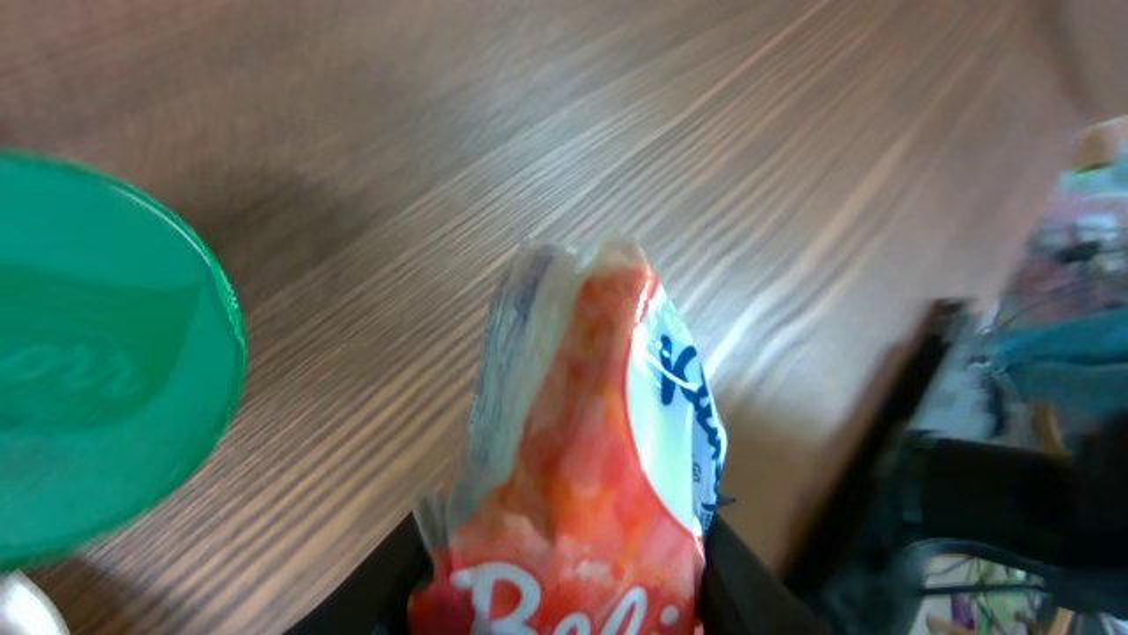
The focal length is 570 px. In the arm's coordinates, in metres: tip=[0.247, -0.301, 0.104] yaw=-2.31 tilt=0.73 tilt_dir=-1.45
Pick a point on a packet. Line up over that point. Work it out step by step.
Packet: at (566, 526)
Spot straight below the gripper: (558, 520)
Offset right in the image ≈ -0.014 m
Offset up in the image ≈ 0.008 m
Image right, in the arm's axes = (cos(yaw), sin(yaw)) = (cos(-2.31), sin(-2.31)) = (-0.674, -0.739)
Image up, in the arm's axes = (-sin(yaw), cos(yaw)) = (0.739, -0.674)
Move = offset right × image right + offset up × image up = -0.014 × (-0.674, -0.739) + 0.008 × (0.739, -0.674) = (0.015, 0.005) m
New position = tip + move = (0.247, -0.301) + (0.015, 0.005) = (0.262, -0.296) m
Length of the move = √(0.015² + 0.005²) = 0.016 m
Lined up before moving (within 0.02 m)? 0.016 < 0.02, so yes
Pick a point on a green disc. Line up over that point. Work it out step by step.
Green disc: at (124, 341)
Spot straight below the gripper: (558, 520)
Offset right in the image ≈ -0.064 m
Offset up in the image ≈ 0.029 m
Image right, in the arm's axes = (cos(yaw), sin(yaw)) = (cos(-2.31), sin(-2.31)) = (-0.674, -0.739)
Image up, in the arm's axes = (-sin(yaw), cos(yaw)) = (0.739, -0.674)
Move = offset right × image right + offset up × image up = -0.064 × (-0.674, -0.739) + 0.029 × (0.739, -0.674) = (0.065, 0.028) m
New position = tip + move = (0.247, -0.301) + (0.065, 0.028) = (0.312, -0.273) m
Length of the move = √(0.065² + 0.028²) = 0.071 m
Lined up before moving (within 0.02 m)? 0.071 ≥ 0.02, so no
